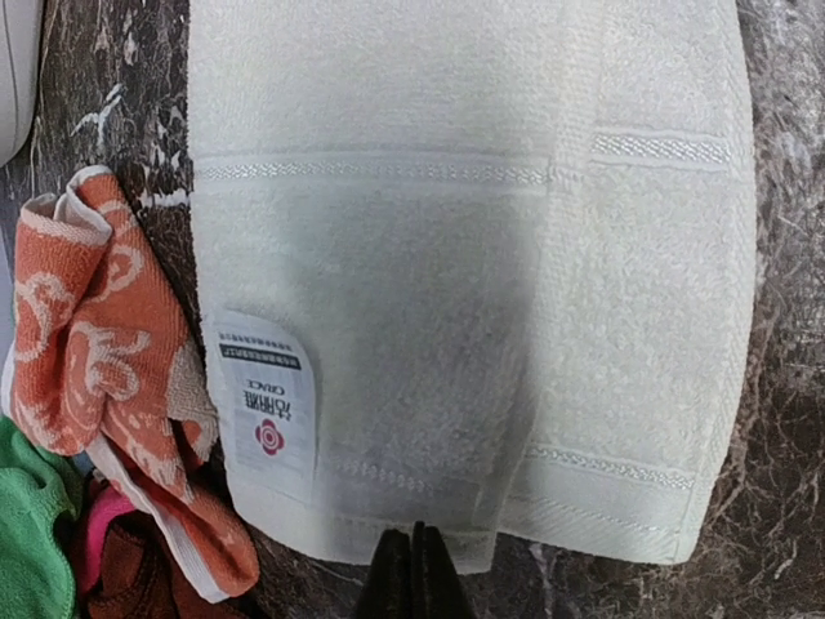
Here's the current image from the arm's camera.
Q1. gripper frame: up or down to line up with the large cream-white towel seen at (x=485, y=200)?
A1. up

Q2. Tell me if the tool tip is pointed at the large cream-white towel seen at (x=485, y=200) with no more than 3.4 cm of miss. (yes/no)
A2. no

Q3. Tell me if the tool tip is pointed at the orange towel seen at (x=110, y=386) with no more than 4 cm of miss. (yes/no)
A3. no

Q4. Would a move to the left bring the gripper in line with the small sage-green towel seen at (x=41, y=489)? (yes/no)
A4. yes

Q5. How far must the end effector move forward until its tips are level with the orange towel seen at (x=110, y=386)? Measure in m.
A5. 0.043 m

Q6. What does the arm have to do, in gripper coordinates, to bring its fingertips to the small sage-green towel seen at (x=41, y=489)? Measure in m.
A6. 0.200 m left, 0.073 m down, 0.055 m forward

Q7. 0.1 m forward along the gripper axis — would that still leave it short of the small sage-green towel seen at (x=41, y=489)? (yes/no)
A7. no

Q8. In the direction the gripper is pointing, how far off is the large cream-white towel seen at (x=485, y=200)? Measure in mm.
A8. 28 mm

